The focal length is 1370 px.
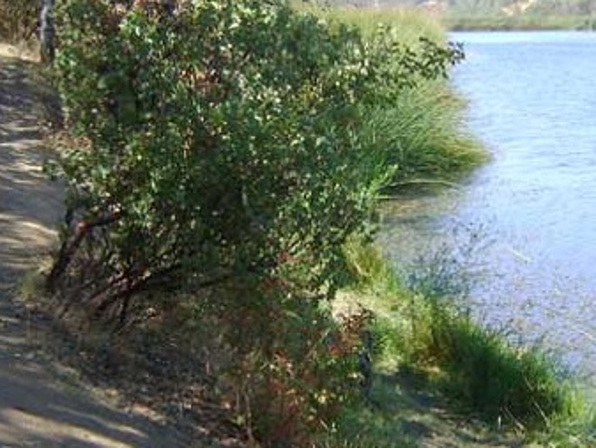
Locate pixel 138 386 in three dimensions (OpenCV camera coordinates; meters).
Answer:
(-0.74, 0.75, 6.34)

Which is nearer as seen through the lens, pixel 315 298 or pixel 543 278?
pixel 315 298

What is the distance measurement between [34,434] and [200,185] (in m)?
1.38

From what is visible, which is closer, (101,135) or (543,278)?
(101,135)

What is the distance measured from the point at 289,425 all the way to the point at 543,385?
9.84 ft

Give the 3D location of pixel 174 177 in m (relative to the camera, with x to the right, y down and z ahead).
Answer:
(-0.54, -0.20, 6.04)

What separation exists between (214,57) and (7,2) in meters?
12.9

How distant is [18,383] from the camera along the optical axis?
226 inches

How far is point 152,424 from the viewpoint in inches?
234

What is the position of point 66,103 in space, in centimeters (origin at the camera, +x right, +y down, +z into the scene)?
(-108, -56, 653)

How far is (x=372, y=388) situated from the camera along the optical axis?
8.18 metres

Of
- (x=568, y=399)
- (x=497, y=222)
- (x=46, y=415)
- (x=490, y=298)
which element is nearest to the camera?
(x=46, y=415)

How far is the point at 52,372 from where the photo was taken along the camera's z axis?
5.98 meters

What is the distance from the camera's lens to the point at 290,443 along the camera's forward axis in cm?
614

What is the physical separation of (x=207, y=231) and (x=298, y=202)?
434 millimetres

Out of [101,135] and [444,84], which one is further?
[444,84]

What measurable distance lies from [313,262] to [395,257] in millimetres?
6886

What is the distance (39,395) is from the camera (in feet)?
18.7

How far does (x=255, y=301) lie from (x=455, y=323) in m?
3.22

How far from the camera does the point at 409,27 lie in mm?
27681

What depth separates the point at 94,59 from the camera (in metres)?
6.33

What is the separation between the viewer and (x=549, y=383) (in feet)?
28.5

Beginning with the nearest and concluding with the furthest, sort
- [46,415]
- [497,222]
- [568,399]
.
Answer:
[46,415] < [568,399] < [497,222]
